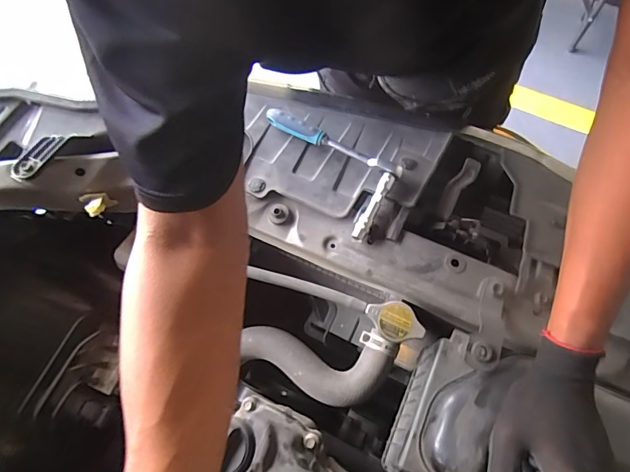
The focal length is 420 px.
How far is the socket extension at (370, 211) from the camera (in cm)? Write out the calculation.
Opposite edges: (389, 172), (356, 241)
True span ≈ 9.2 cm
Apparent span = √((389 − 356)² + (241 − 172)²) = 76 px
Distance from the camera = focal length × true span ÷ apparent span = 420 × 9.2 ÷ 76 = 50.8 cm
